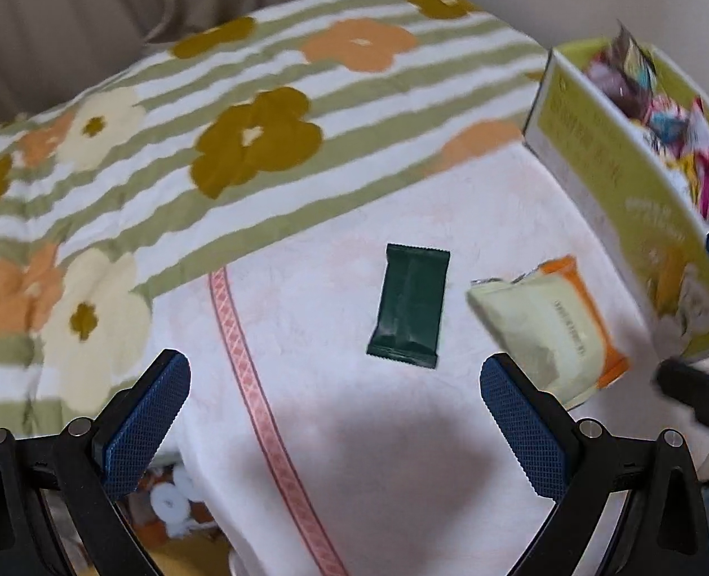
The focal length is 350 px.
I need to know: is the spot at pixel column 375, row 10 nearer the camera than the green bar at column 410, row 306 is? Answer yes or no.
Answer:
No
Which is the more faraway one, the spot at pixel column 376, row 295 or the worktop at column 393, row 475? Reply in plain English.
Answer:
When the spot at pixel column 376, row 295 and the worktop at column 393, row 475 are compared by camera distance, the farther is the spot at pixel column 376, row 295.
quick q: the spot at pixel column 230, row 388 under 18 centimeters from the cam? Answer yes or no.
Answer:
No
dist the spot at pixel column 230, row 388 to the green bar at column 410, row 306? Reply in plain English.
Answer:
The real-world distance between the spot at pixel column 230, row 388 and the green bar at column 410, row 306 is approximately 15.0 centimeters.
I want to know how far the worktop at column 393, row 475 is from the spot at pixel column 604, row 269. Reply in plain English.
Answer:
From the worktop at column 393, row 475 to the spot at pixel column 604, row 269 it is 26.6 centimeters.
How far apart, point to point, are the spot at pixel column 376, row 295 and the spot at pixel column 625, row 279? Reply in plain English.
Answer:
distance from the spot at pixel column 376, row 295 to the spot at pixel column 625, row 279 is roughly 24.9 centimeters
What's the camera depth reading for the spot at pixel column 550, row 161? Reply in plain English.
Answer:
In camera coordinates, the spot at pixel column 550, row 161 has a depth of 31.0 centimeters.
